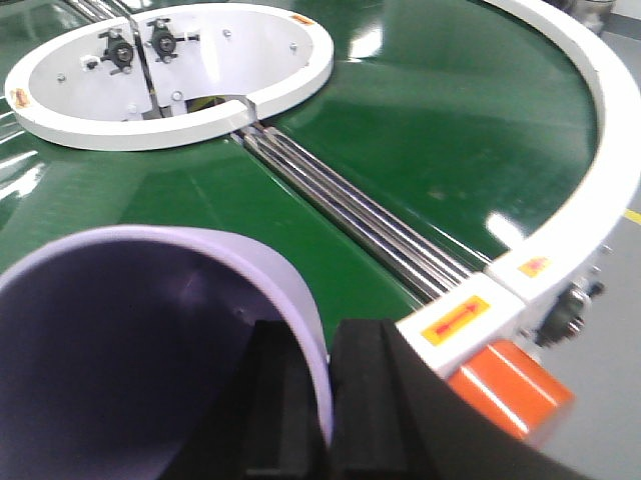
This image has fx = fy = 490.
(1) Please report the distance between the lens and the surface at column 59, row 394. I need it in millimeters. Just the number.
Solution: 124
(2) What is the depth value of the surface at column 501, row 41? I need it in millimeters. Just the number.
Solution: 1108
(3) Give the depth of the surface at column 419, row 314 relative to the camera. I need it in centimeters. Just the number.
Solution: 50.0
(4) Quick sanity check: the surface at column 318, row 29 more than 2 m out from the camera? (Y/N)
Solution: N
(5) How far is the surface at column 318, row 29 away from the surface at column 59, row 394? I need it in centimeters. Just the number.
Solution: 107.2
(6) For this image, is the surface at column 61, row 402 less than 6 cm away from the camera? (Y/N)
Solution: N
